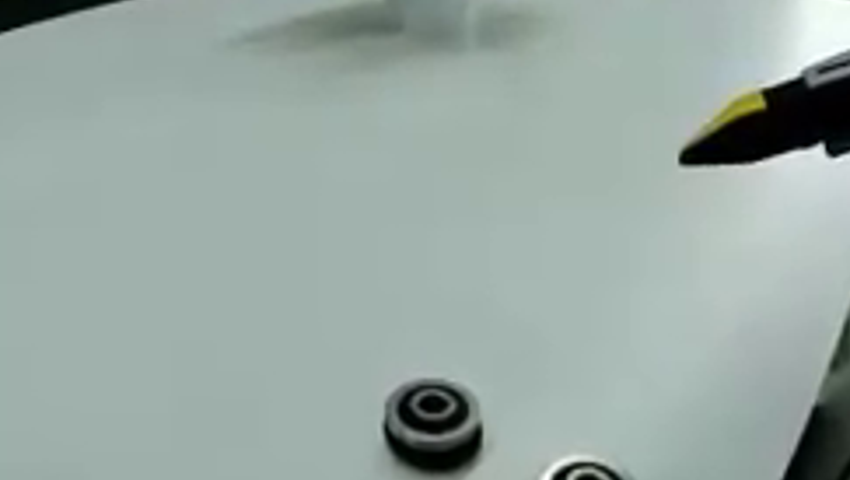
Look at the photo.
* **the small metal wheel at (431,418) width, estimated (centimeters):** 4
